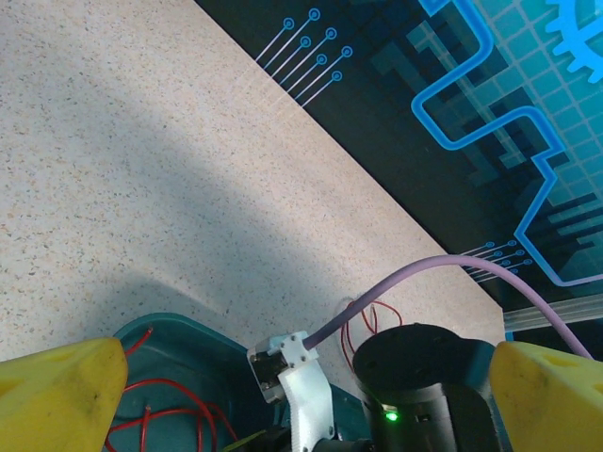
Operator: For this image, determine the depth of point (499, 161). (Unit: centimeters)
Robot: about 65.3 centimeters
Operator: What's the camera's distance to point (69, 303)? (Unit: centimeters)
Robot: about 31.0 centimeters
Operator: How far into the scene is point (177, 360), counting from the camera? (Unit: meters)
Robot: about 0.346 meters
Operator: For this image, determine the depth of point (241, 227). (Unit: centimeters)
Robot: about 46.7 centimeters
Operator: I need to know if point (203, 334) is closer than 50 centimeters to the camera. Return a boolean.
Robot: true
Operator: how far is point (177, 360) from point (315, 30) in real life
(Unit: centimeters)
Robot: about 49.9 centimeters
